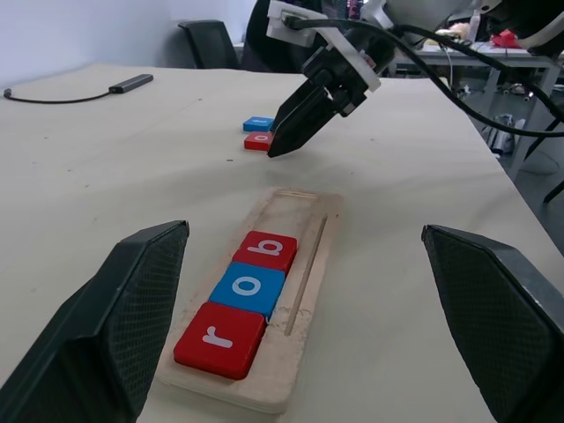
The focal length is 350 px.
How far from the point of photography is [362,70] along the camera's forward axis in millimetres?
276

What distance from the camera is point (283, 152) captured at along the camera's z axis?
32.0 cm

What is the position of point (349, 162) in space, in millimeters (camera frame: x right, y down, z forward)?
(71, -53, 360)

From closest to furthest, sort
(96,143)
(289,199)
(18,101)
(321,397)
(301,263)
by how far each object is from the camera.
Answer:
(321,397) → (301,263) → (289,199) → (96,143) → (18,101)

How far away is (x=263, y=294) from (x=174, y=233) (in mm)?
103

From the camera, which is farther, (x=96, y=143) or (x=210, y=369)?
(x=96, y=143)

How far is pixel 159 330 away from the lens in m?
0.078

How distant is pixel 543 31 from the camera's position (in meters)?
0.282

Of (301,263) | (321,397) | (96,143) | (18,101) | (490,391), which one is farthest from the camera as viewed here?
(18,101)

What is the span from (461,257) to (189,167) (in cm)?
30.3

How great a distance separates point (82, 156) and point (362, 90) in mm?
300

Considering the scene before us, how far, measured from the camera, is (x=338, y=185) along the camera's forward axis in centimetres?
31.6

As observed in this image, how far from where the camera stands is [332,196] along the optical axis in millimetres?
294

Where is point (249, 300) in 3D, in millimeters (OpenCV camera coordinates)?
(-17, 45, 180)

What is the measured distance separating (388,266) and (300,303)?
0.231 ft

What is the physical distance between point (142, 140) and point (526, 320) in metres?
0.423

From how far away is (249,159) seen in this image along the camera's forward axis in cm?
36.5

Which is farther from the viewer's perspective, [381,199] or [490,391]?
[381,199]

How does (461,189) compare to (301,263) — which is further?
(461,189)

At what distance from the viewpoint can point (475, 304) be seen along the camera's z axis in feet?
0.254

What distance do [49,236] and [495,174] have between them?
15.66 inches

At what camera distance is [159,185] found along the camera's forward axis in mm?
315

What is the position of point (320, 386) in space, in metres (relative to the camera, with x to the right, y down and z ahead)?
(0.017, 0.077, 0.153)
